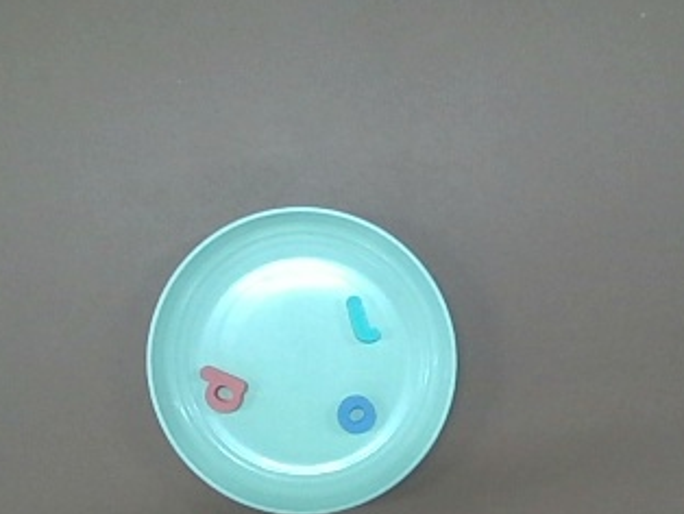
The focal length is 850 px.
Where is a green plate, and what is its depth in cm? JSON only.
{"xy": [301, 332], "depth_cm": 55.6}
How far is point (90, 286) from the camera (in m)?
0.56
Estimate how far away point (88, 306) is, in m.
0.56
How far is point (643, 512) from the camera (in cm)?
57.4
